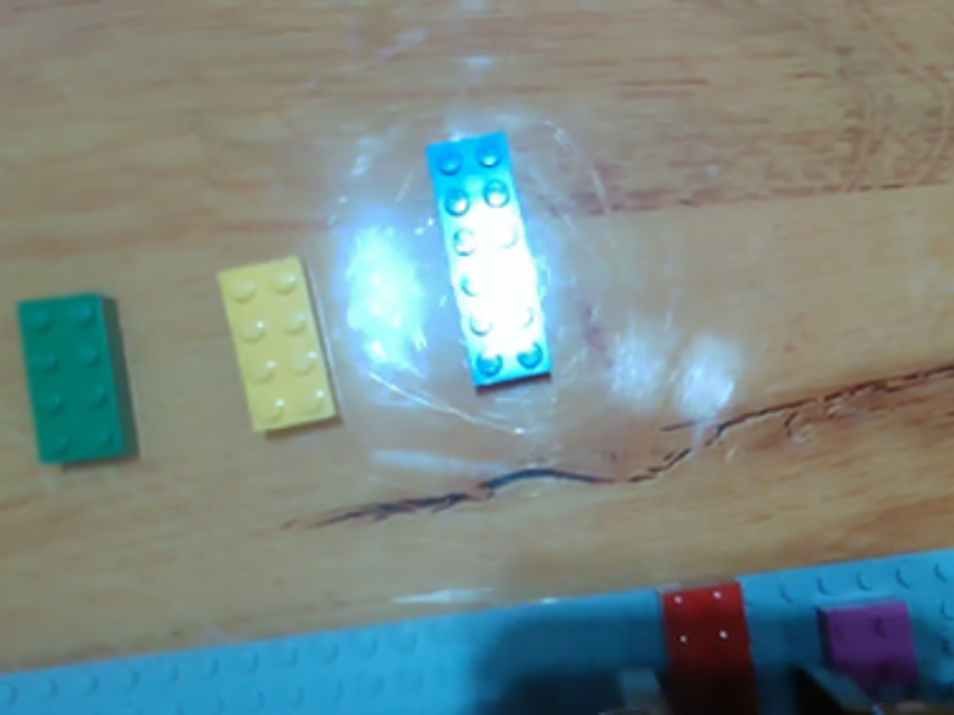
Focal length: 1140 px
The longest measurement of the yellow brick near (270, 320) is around 0.032 m.
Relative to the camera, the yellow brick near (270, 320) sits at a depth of 0.225 m.
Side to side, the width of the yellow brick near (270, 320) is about 0.016 m.
